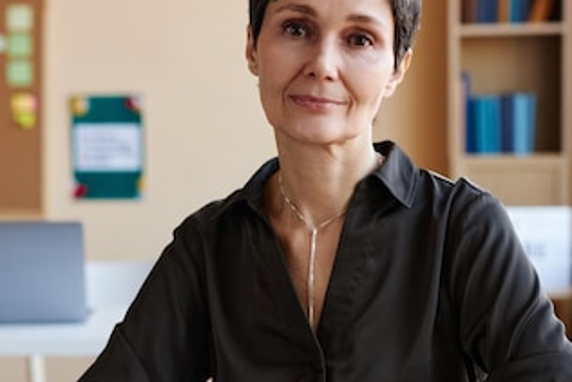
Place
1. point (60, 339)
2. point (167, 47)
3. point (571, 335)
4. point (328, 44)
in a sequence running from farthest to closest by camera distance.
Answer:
point (167, 47)
point (571, 335)
point (60, 339)
point (328, 44)

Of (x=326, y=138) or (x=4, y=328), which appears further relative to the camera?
(x=4, y=328)

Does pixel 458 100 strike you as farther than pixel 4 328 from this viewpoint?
Yes

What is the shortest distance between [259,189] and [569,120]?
360 centimetres

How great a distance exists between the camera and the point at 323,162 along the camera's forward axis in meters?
1.78

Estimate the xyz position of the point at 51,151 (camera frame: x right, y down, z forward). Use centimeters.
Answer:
(-99, -17, 588)

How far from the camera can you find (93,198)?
5.88m

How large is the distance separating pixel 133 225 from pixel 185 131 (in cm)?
45

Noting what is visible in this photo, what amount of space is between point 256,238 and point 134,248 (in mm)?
4121

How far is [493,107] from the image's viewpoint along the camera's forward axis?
17.5ft

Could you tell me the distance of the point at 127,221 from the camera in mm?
5871

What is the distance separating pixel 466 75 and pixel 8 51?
1.91 m

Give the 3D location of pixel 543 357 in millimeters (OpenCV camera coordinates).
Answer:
(287, 186, 1589)

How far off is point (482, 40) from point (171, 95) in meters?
1.28

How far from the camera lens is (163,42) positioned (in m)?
5.82

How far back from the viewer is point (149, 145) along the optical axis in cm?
584

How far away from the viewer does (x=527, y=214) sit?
4.95 meters

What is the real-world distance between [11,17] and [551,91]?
2.22 metres

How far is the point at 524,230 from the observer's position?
4949 mm

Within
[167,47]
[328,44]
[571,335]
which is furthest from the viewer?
[167,47]

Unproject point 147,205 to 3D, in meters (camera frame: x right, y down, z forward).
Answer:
(-0.58, 0.06, 5.86)

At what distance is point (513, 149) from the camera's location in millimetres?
5325

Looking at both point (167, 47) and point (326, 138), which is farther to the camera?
point (167, 47)
